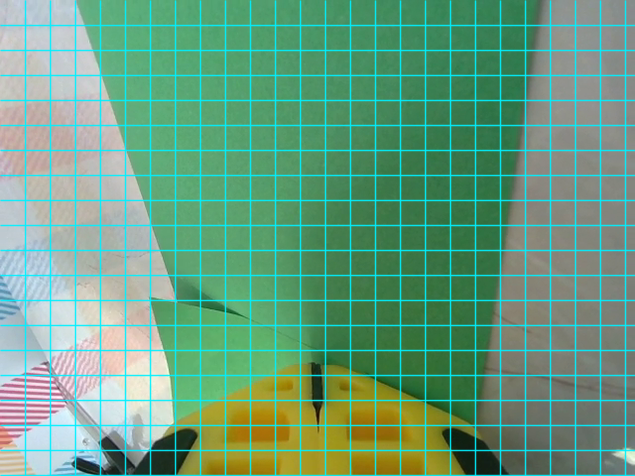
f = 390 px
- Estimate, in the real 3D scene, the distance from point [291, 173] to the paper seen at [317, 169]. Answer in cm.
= 0.7
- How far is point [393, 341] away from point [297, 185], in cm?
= 3.5
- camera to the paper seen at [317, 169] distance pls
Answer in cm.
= 6.9
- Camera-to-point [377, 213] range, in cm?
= 6.4
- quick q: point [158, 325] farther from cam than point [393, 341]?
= yes
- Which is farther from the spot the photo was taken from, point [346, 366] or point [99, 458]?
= point [99, 458]
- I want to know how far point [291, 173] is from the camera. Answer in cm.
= 7.3
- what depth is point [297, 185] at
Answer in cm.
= 7.4
